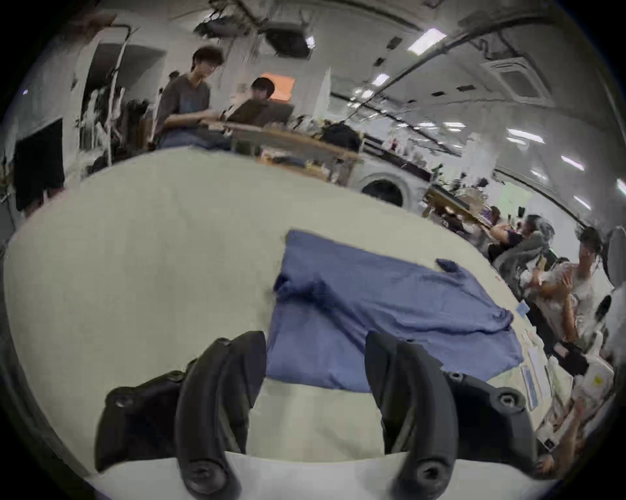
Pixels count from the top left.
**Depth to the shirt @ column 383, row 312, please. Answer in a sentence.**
The depth of the shirt @ column 383, row 312 is 25.7 cm.

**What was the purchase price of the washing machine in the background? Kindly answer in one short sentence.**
The price of the machine cannot be determined from the photo.

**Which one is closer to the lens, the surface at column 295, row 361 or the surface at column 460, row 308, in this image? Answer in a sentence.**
Between the surface at column 295, row 361 and the surface at column 460, row 308, the one more in the foreground is the surface at column 295, row 361.

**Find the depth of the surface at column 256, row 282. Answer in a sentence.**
The scene depth at the surface at column 256, row 282 is 25.5 cm.

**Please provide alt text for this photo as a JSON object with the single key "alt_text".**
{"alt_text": "A fisheye view past black gripper fingers of a blue cloth item on a pale table, with people seated in a busy workspace behind it."}

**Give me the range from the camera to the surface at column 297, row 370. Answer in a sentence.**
The camera sees the surface at column 297, row 370 at a depth of 17.0 cm.

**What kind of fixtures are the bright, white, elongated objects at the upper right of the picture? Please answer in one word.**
Lights

